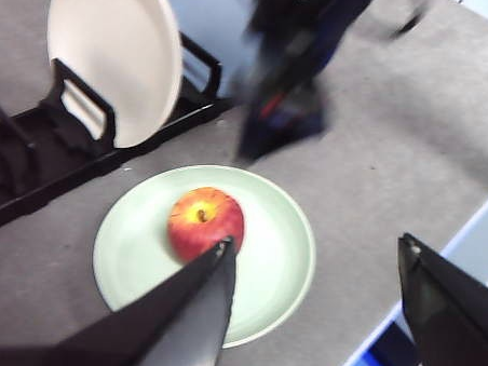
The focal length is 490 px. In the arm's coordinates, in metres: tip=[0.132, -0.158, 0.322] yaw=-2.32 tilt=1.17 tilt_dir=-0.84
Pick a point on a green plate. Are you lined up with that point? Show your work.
Green plate: at (276, 251)
Spot straight below the gripper: below the image
Offset right in the image ~ 0.018 m
Offset up in the image ~ 0.212 m
Image right, in the arm's axes = (cos(yaw), sin(yaw)) = (cos(-2.32), sin(-2.32)) = (-0.681, -0.732)
Image up, in the arm's axes = (-sin(yaw), cos(yaw)) = (0.732, -0.681)
Move = offset right * image right + offset up * image up = 0.018 * (-0.681, -0.732) + 0.212 * (0.732, -0.681) = (0.143, -0.158) m
Goal = tip + move = (0.132, -0.158) + (0.143, -0.158) = (0.275, -0.316) m
Distance to move = sqrt(0.143**2 + (-0.158)**2) = 0.213 m
Lined up (within 0.02 m)? 0.213 >= 0.02, so no
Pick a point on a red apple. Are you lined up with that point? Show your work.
Red apple: at (205, 224)
Spot straight below the gripper: below the image
Offset right in the image ~ -0.053 m
Offset up in the image ~ 0.197 m
Image right, in the arm's axes = (cos(yaw), sin(yaw)) = (cos(-2.32), sin(-2.32)) = (-0.681, -0.732)
Image up, in the arm's axes = (-sin(yaw), cos(yaw)) = (0.732, -0.681)
Move = offset right * image right + offset up * image up = -0.053 * (-0.681, -0.732) + 0.197 * (0.732, -0.681) = (0.180, -0.095) m
Goal = tip + move = (0.132, -0.158) + (0.180, -0.095) = (0.312, -0.253) m
Distance to move = sqrt(0.180**2 + (-0.095)**2) = 0.204 m
Lined up (within 0.02 m)? 0.204 >= 0.02, so no
